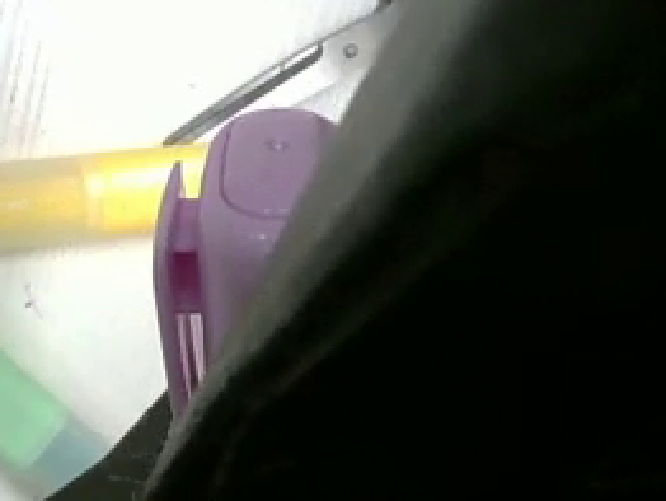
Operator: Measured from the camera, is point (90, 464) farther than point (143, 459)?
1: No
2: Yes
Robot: 2
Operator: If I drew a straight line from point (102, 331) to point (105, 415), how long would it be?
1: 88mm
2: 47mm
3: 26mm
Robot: 3
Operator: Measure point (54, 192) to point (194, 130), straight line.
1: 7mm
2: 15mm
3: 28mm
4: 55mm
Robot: 4
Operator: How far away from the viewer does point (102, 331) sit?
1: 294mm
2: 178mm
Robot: 1
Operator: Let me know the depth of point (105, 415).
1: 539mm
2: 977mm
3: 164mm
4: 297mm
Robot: 4
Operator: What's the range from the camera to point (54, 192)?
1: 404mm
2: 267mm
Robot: 2
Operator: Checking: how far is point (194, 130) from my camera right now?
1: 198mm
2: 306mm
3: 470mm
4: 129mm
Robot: 2
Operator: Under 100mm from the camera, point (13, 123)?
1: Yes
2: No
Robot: 2
